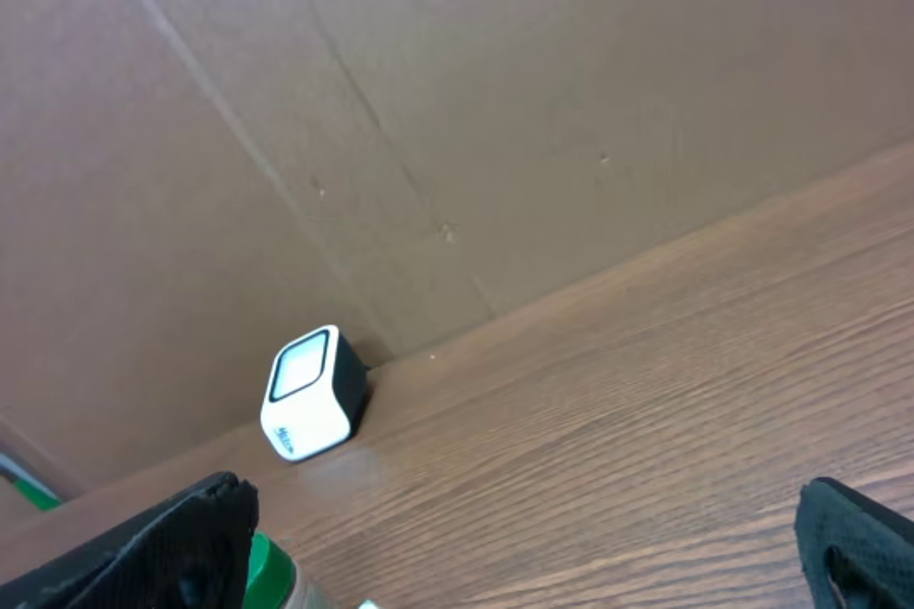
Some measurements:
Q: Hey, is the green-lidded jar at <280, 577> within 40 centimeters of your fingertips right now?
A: Yep.
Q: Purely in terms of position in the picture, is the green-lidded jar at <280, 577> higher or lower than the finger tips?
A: Lower.
